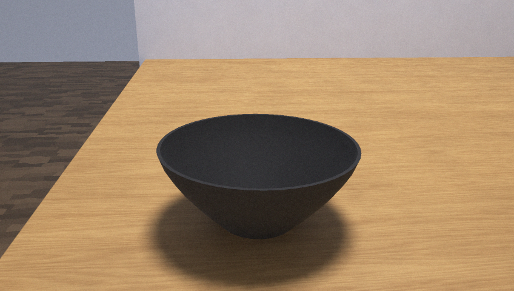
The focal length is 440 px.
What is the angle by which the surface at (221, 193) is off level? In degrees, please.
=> 71°
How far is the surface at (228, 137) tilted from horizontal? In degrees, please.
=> 60°
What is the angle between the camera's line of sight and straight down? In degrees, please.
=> 68°
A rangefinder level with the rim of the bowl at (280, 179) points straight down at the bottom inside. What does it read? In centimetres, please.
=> 5.2cm
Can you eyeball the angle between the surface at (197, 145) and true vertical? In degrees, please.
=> 31°
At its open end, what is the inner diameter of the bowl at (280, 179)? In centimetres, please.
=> 12.3cm
